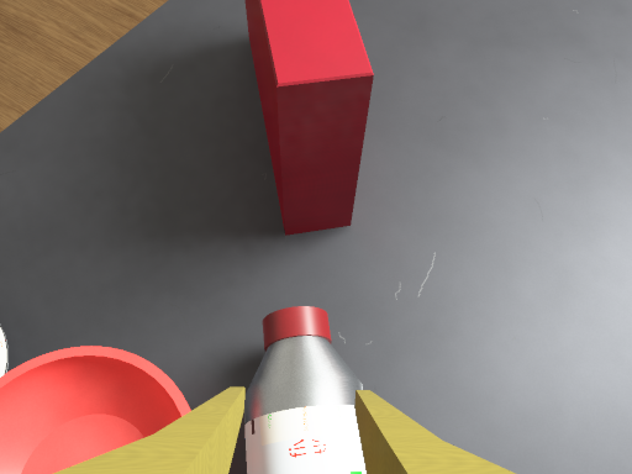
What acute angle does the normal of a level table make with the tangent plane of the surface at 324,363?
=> Roughly 52 deg
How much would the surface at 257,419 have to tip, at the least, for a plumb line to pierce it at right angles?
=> Roughly 50 deg
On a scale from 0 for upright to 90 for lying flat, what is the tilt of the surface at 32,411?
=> Roughly 47 deg
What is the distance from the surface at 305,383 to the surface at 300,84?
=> Roughly 0.113 m
